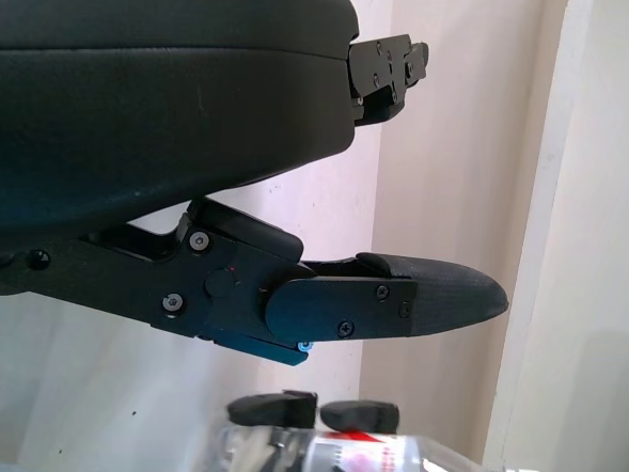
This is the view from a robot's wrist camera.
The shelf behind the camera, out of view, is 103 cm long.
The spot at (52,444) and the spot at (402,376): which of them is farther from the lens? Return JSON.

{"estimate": "spot at (402,376)"}

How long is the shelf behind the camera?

The shelf behind the camera is 103 cm long.

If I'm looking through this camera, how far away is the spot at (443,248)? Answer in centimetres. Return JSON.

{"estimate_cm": 61.2}

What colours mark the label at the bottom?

The label is marked in red and white.

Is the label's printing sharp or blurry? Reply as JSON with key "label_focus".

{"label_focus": "blurry"}

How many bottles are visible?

Just one

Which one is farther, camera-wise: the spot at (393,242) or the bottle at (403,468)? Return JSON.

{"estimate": "spot at (393,242)"}

